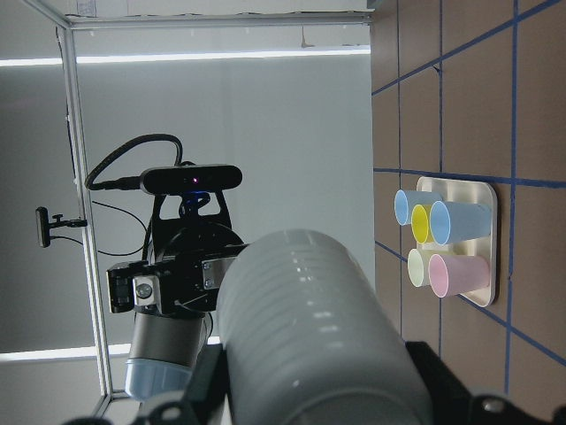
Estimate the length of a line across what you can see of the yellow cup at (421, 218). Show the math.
True size ≈ 7.3 cm
Opposite edges: (420, 204), (423, 242)
Size in pixels = sqrt((423 - 420)^2 + (242 - 204)^2) = 38 px
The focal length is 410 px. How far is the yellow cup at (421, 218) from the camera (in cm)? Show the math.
Depth = focal length * true size / size in pixels = 410 * 7.3 / 38 = 78.8 cm
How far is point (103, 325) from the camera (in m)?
1.436
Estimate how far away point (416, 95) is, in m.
0.975
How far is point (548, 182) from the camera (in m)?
0.562
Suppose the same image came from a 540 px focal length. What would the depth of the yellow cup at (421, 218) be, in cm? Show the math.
Depth = focal length * true size / size in pixels = 540 * 7.3 / 38 = 103.7 cm
